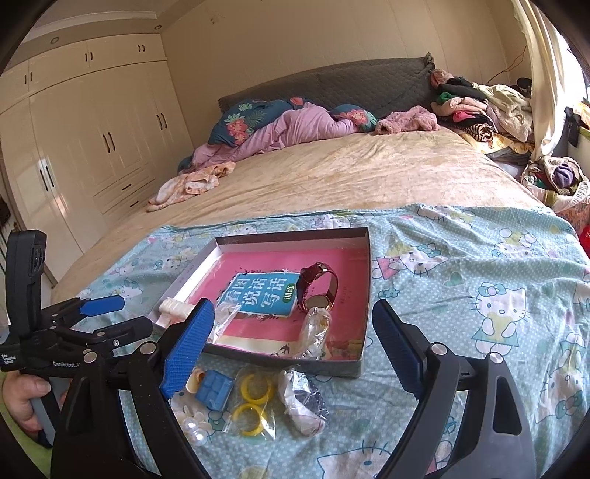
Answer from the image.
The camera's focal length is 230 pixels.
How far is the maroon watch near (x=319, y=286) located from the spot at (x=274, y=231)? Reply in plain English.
Around 211 millimeters.
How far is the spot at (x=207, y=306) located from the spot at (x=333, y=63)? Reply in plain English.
Around 2345 millimeters.
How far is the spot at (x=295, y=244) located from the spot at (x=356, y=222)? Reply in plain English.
Around 134 millimeters.
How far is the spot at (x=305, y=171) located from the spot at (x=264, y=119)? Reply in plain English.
Around 808 millimeters.
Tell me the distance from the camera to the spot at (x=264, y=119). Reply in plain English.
Maybe 1371 millimeters.
